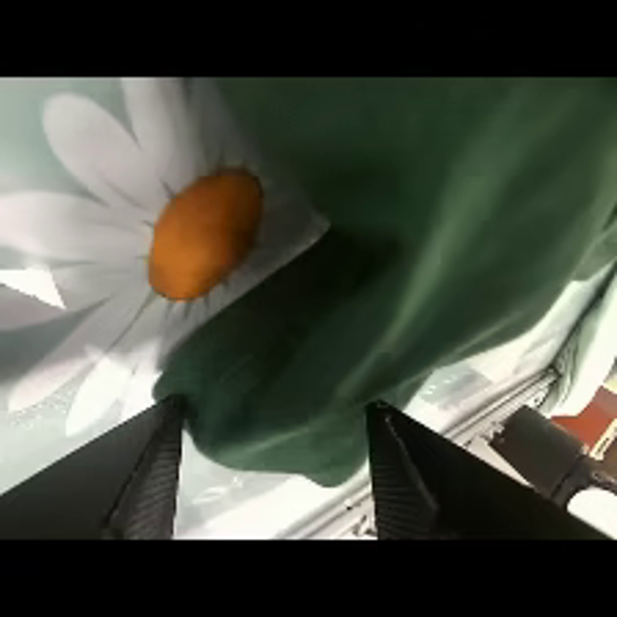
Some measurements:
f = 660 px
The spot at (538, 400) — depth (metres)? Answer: 0.758
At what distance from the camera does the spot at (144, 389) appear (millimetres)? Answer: 185
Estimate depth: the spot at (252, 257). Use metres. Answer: 0.188
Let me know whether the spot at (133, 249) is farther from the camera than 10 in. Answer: No
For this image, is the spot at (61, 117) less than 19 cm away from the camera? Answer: Yes
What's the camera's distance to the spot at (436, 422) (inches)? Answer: 19.4
